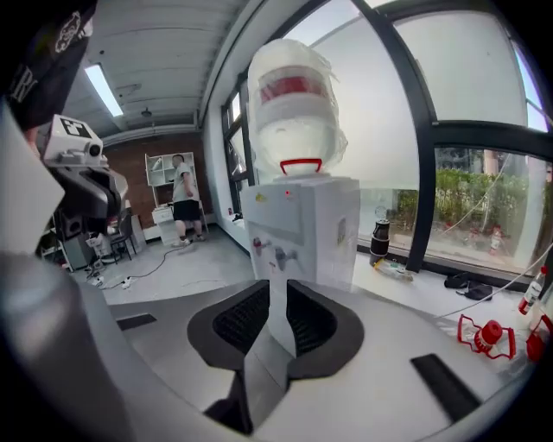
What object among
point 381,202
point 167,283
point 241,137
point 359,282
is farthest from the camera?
point 241,137

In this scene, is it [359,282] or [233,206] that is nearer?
[359,282]

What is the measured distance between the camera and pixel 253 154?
161.7 centimetres

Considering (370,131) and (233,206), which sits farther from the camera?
(233,206)

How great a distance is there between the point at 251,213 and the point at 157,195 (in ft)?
10.533

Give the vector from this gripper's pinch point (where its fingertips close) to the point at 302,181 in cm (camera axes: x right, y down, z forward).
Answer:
(5.7, -12.9, 14.8)

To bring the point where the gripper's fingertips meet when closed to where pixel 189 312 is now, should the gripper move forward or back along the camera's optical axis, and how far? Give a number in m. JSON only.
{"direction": "back", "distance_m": 0.060}

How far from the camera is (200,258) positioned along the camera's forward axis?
1.623m

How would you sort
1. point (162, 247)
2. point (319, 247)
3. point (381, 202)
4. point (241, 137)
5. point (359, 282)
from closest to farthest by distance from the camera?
point (319, 247) → point (359, 282) → point (381, 202) → point (241, 137) → point (162, 247)

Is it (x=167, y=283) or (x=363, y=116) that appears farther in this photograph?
(x=167, y=283)

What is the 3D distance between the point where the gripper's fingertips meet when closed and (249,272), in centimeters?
132.5

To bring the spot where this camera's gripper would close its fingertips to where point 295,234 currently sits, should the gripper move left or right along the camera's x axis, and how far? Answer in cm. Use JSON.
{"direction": "right", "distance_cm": 4.5}

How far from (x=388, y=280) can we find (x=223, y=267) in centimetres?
150.6

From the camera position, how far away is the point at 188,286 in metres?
1.093

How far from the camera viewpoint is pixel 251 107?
34.1cm

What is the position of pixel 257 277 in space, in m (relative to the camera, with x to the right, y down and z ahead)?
(-0.082, 0.239, 0.510)

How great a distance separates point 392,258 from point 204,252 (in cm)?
213.6

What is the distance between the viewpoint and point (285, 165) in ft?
1.086

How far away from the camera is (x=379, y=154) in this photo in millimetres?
572

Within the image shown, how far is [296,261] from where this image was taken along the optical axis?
0.310m

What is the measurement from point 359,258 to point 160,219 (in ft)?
9.659

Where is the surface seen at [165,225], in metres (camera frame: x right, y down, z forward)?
(-2.198, 0.123, 2.112)

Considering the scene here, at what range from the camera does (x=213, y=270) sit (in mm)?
1349

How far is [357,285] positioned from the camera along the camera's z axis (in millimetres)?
518

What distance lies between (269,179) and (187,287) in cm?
145.7

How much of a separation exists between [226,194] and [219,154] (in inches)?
30.93

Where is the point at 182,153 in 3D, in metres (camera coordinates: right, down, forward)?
(-2.163, -1.511, 2.421)
